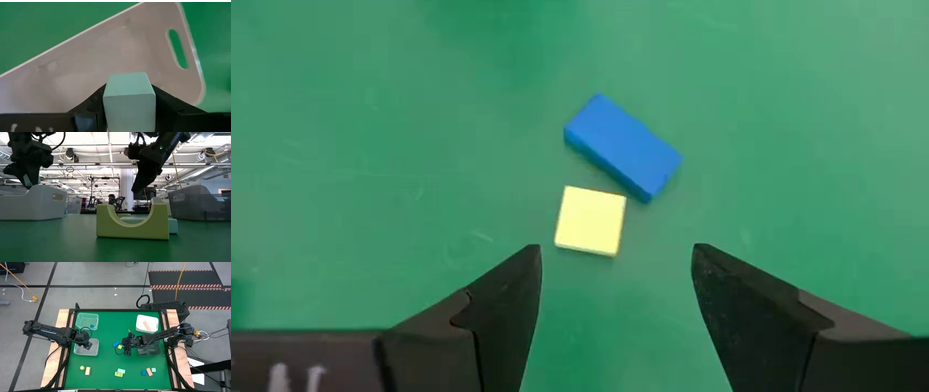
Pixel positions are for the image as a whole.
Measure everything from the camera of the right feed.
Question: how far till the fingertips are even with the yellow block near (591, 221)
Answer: 6.1 cm

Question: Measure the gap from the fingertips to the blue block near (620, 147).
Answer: 8.8 cm

